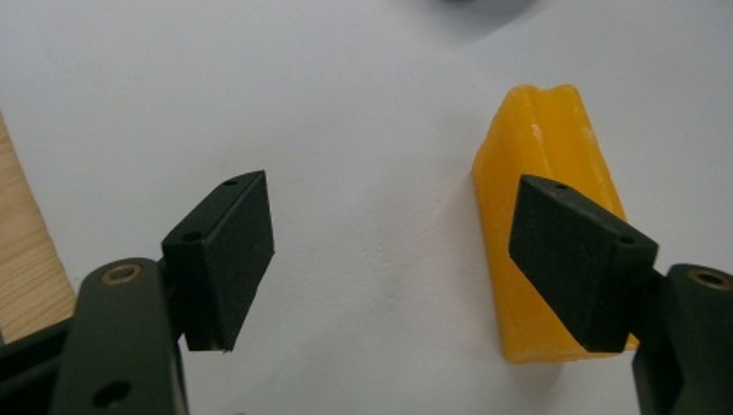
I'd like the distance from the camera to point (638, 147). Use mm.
232mm
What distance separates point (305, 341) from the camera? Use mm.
170mm
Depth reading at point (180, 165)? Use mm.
208mm
